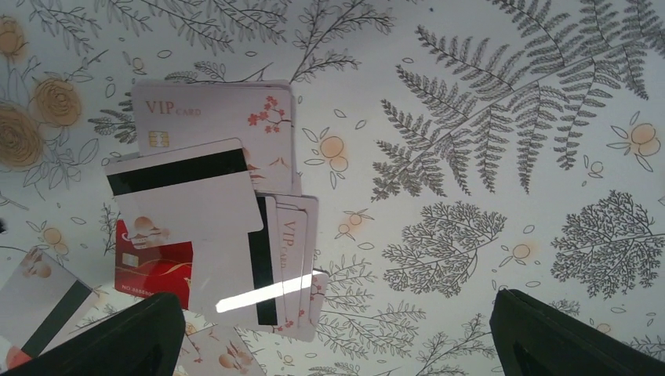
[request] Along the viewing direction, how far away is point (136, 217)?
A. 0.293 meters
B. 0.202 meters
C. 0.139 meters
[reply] B
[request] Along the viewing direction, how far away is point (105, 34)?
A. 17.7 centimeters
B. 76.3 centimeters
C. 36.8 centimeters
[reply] A
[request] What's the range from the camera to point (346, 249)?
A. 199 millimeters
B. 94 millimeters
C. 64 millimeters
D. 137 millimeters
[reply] A
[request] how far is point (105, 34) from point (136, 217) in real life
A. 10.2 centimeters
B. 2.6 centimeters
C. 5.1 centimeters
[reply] A
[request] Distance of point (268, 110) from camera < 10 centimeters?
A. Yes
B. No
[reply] B
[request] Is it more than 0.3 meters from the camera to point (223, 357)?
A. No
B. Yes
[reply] A
